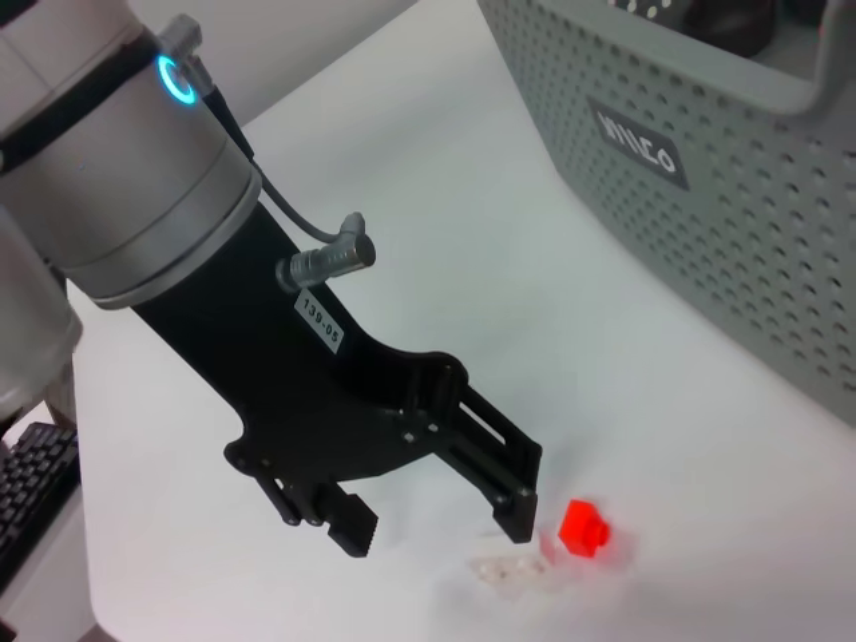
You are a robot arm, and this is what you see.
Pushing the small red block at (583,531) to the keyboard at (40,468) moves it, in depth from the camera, farther
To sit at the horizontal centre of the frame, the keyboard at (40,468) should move right.
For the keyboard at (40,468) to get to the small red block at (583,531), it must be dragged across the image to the right.
